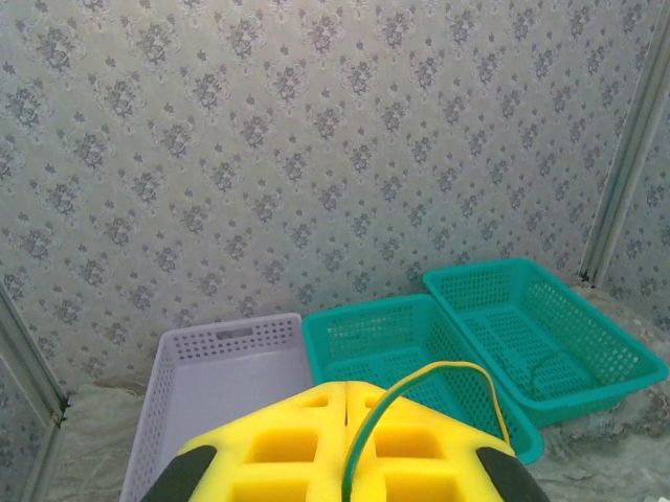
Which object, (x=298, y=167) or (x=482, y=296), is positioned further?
(x=482, y=296)

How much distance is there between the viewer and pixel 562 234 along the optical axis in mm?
954

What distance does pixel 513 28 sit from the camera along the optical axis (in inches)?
26.81

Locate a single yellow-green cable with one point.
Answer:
(439, 366)

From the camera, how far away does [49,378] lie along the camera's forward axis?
2.358 feet

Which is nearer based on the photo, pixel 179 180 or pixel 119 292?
pixel 179 180

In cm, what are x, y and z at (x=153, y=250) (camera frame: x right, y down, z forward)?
(-30.8, -0.2, 67.5)

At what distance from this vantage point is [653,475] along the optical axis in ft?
1.888

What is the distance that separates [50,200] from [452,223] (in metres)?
0.696

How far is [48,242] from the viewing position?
2.031ft

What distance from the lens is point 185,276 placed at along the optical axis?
0.716 m

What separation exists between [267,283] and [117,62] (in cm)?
42.1

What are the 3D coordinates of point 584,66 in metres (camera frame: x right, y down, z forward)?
(0.455, -0.345, 0.756)

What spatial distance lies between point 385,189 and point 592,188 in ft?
1.661

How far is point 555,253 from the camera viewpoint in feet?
3.203

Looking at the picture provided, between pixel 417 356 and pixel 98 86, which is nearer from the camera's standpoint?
pixel 98 86

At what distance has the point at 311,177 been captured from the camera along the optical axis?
2.292 feet

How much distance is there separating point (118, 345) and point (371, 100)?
61.9 centimetres
